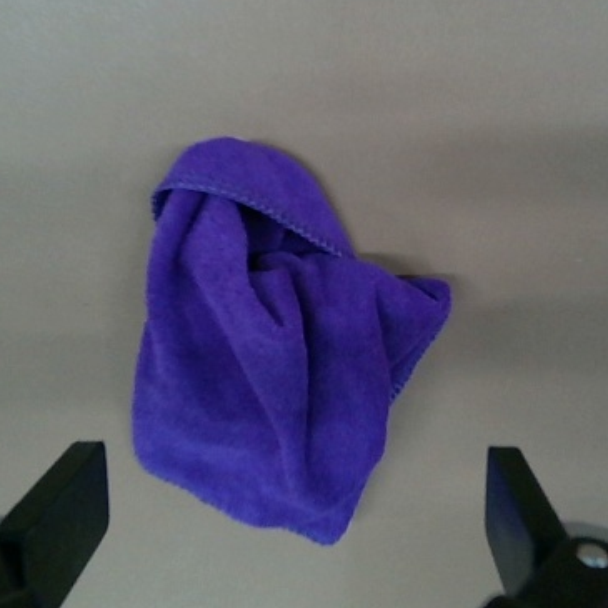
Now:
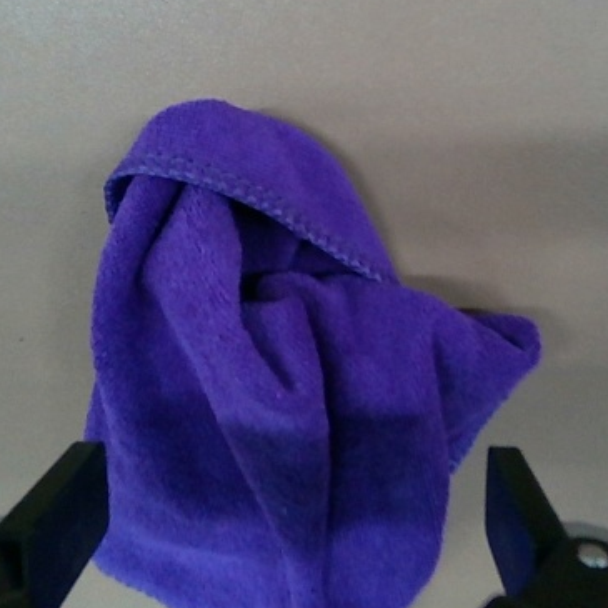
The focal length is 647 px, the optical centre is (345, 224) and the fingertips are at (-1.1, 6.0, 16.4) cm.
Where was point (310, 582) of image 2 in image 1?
[297, 458]
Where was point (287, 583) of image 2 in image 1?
[282, 465]
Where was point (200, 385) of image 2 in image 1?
[221, 328]
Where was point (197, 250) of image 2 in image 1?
[218, 238]
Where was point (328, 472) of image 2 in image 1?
[307, 381]
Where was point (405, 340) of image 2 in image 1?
[357, 295]
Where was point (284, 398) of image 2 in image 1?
[277, 330]
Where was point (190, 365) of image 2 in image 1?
[213, 315]
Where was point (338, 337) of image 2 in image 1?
[313, 294]
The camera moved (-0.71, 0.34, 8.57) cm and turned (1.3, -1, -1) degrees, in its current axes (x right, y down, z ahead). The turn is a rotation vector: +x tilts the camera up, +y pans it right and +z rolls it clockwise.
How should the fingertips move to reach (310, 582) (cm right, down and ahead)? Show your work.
Match in image 1: (297, 458)
Lens distortion: small
Without the rotation = (297, 458) rotated by (-1.3, 1, 1) degrees = (304, 474)
Shift in y = 474 - 582 = -108 px
Pixels from centre = 474 - 224 = 250 px
Depth = (focal length * move down - pixels from centre * move ahead) / shift = (647 * 0.34 - 250 * 8.57) / (-108) = (219.98 - 2142.5) / (-108) = -1922.52 / (-108) = 17.8 cm
Right of the camera: about -1.0 cm
Down from the camera: about 10.0 cm
From the fingertips = (right, down, depth) - fingertips = (-1.0, 10.0, 17.8) - (-1.1, 6.0, 16.4) = (0.1, 4.0, 1.4) cm
Between the fingers? no
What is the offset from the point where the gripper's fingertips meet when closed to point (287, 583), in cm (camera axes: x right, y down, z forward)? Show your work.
Match in image 1: (282, 465)
Lens distortion: small
Without the rotation = (282, 465) rotated by (-1.3, 1, 1) degrees = (289, 480)
Shift in y = 480 - 583 = -103 px
Pixels from centre = 480 - 224 = 256 px
Depth = (focal length * move down - pixels from centre * move ahead) / shift = (647 * 0.34 - 256 * 8.57) / (-103) = (219.98 - 2193.92) / (-103) = -1973.94 / (-103) = 19.2 cm
Right of the camera = (x - centre x) * depth / focal length = (287 - 345) * 19.2 / 647 = -1.7 cm
Down from the camera = (y - centre y) * depth / focal length = (583 - 224) * 19.2 / 647 = 10.7 cm
From the fingertips = (right, down, depth) - fingertips = (-1.7, 10.7, 19.2) - (-1.1, 6.0, 16.4) = (-0.6, 4.7, 2.8) cm
Between the fingers? no
